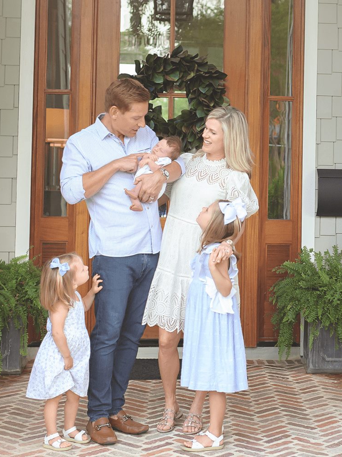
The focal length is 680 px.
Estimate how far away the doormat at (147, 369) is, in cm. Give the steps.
Opposite edges: (130, 374), (160, 374)
Physical size ≈ 20.2 cm
Size in the image = 160 - 130 = 30 px
Depth = focal length · physical size / size in the image = 680 · 20.2 / 30 = 457.9 cm
